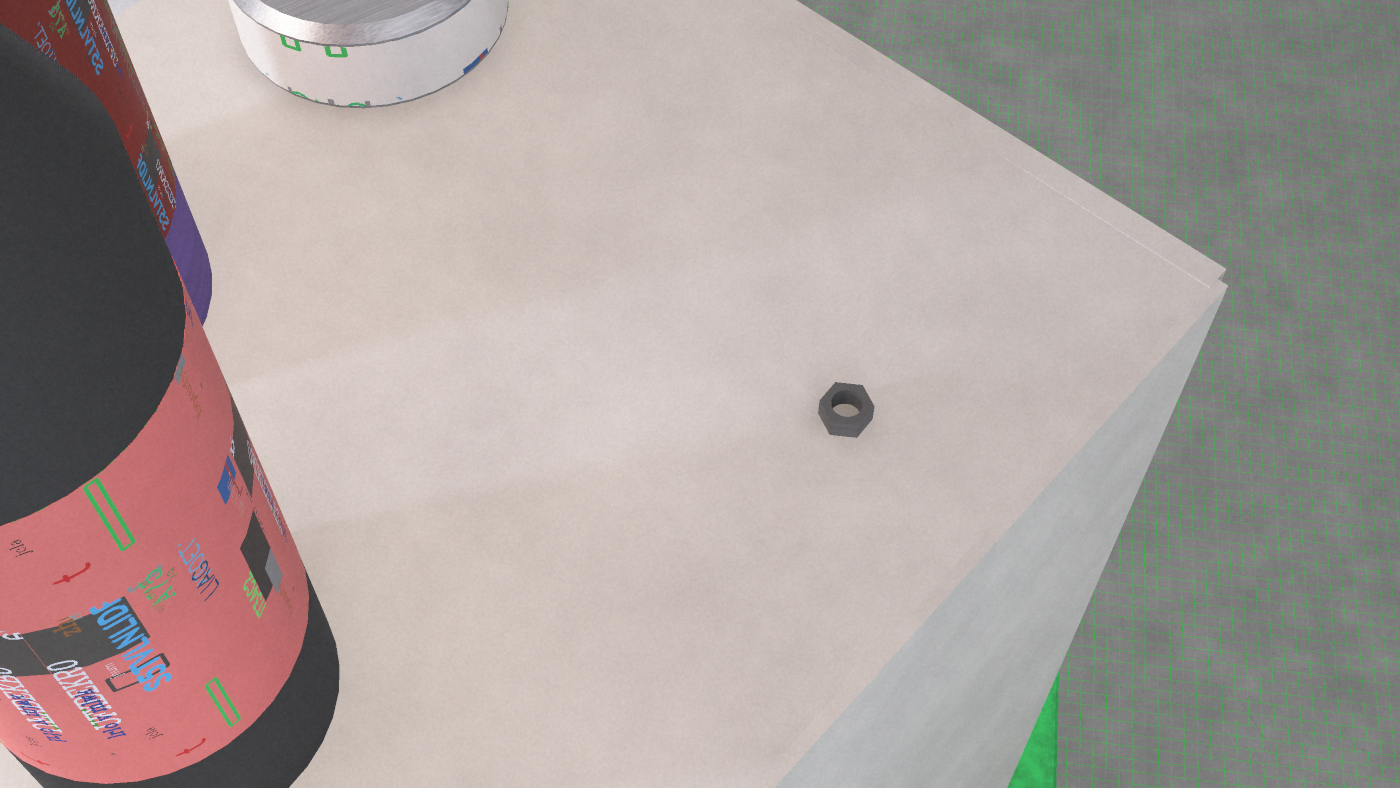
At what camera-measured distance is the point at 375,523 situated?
44.3cm

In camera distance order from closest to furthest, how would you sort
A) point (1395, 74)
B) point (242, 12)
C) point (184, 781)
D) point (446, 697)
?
point (184, 781)
point (446, 697)
point (242, 12)
point (1395, 74)

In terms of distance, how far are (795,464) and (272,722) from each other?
15.1cm

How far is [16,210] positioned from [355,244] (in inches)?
9.87

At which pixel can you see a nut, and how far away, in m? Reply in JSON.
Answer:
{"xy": [846, 397], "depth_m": 0.460}

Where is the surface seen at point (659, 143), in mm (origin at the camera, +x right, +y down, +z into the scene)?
(-12, -76, 513)

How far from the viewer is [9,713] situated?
1.093ft

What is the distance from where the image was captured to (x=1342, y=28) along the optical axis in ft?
7.673

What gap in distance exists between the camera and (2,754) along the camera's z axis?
40.9 cm

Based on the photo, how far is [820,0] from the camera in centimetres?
236.7

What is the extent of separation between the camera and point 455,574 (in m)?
0.435

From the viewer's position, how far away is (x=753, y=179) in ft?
1.659

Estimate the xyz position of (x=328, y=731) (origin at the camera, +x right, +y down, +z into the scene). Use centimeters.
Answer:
(-9.0, 8.2, 41.2)

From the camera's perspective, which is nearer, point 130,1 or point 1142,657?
point 130,1

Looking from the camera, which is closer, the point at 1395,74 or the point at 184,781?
the point at 184,781

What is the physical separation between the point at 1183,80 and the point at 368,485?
2.029m

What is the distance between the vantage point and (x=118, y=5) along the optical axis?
69.5 centimetres

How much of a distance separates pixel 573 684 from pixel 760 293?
0.421 feet
